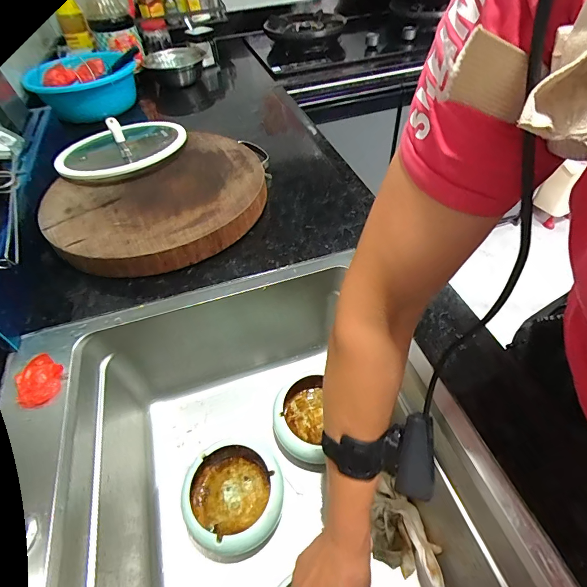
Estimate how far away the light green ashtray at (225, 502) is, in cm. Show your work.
Edges: (231, 443), (231, 560)
Actual span ≈ 15.2 cm
Apparent span = 560 - 443 = 117 px
Focal length ≈ 360 px
Depth = focal length × actual span / apparent span = 360 × 15.2 / 117 = 46.8 cm
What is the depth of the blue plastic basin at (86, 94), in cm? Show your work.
Edges: (22, 86), (137, 63)
Actual span ≈ 29.4 cm
Apparent span = √((137 - 22)² + (86 - 63)²) = 117 px
Depth = focal length × actual span / apparent span = 360 × 29.4 / 117 = 90.5 cm
